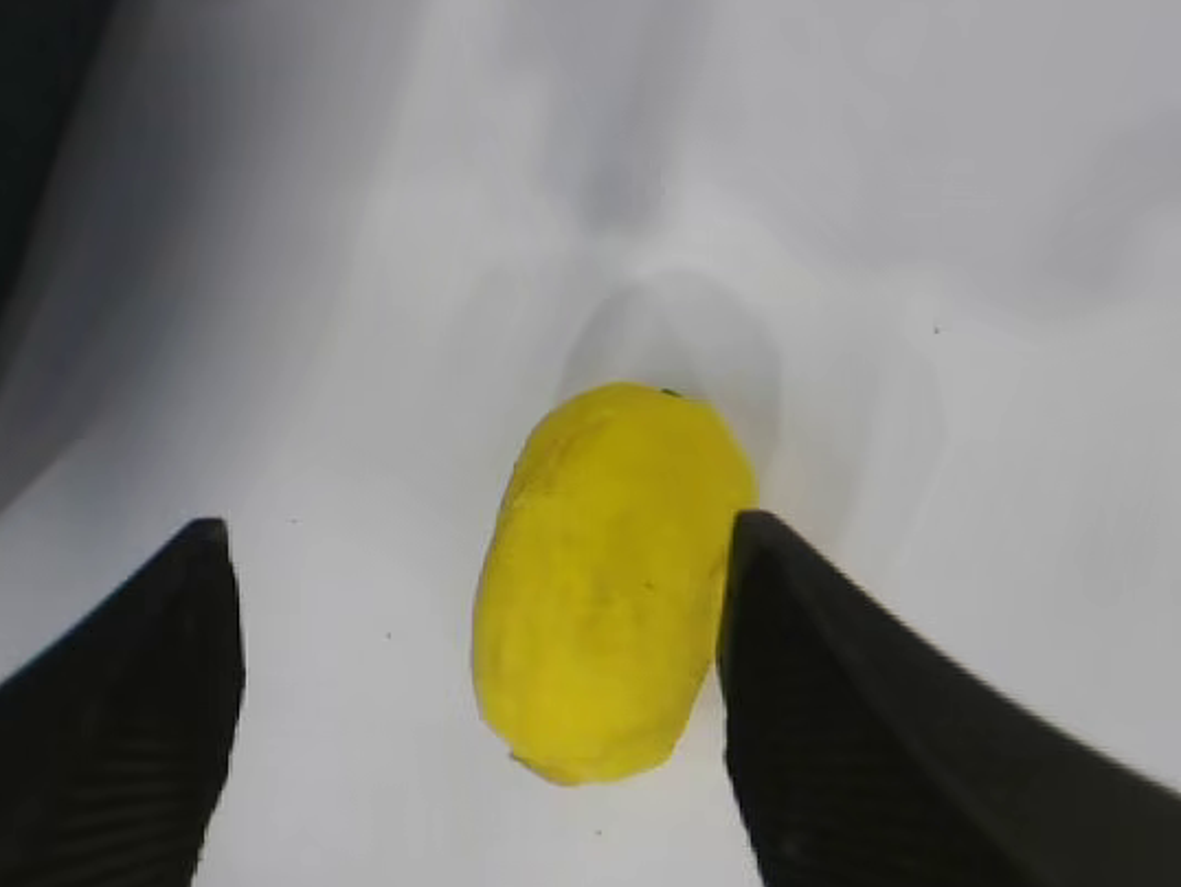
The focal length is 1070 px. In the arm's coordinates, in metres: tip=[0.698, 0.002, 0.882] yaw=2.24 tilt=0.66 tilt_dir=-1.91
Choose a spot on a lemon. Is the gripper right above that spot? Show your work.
Lemon: pixel (611, 580)
Where the gripper would land: (596, 559)
Offset right in the image ≈ 0.002 m
Offset up in the image ≈ -0.004 m
Image right, in the arm's axes = (cos(yaw), sin(yaw)) = (cos(2.24), sin(2.24)) = (-0.620, 0.784)
Image up, in the arm's axes = (-sin(yaw), cos(yaw)) = (-0.784, -0.620)
Move = offset right × image right + offset up × image up = 0.002 × (-0.620, 0.784) + (-0.004) × (-0.784, -0.620) = (0.002, 0.004) m
Target = tip + move = (0.698, 0.002) + (0.002, 0.004) = (0.700, 0.006) m
Distance to move = √(0.002² + 0.004²) = 0.004 m
Lined up (within 0.02 m)? 0.004 < 0.02, so yes
